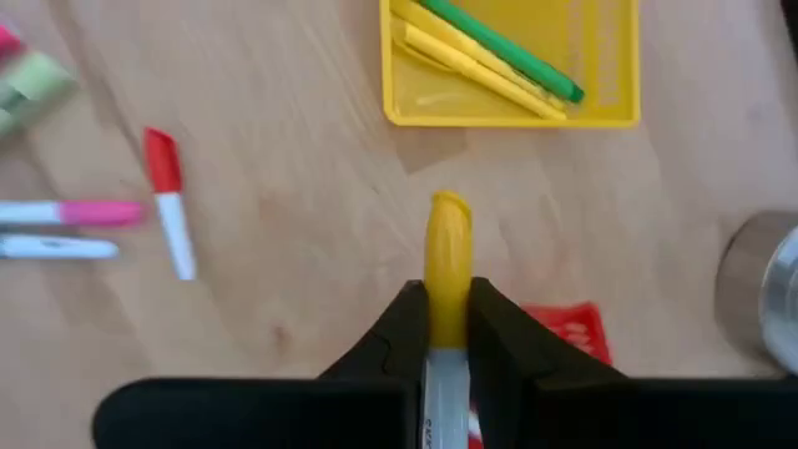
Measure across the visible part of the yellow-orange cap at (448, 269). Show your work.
Actual span ≈ 1.1 cm
Endpoints: (426, 268), (471, 270)
Span in pixels = sqrt((471 - 426)^2 + (270 - 268)^2) = 45 px
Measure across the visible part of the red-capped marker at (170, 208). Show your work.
Actual span ≈ 8.6 cm
Endpoints: (158, 130), (182, 279)
Span in pixels = sqrt((182 - 158)^2 + (279 - 130)^2) = 151 px
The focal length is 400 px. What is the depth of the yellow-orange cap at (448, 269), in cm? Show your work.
Depth = focal length * actual span / span in pixels = 400 * 1.1 / 45 = 9.8 cm
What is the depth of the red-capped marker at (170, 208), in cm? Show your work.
Depth = focal length * actual span / span in pixels = 400 * 8.6 / 151 = 22.8 cm
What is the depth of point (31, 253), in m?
0.210
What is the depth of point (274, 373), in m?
0.256
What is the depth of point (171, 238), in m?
0.229
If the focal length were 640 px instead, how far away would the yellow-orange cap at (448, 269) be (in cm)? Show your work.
Depth = focal length * actual span / span in pixels = 640 * 1.1 / 45 = 15.6 cm
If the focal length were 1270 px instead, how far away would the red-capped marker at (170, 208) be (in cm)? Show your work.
Depth = focal length * actual span / span in pixels = 1270 * 8.6 / 151 = 72.3 cm
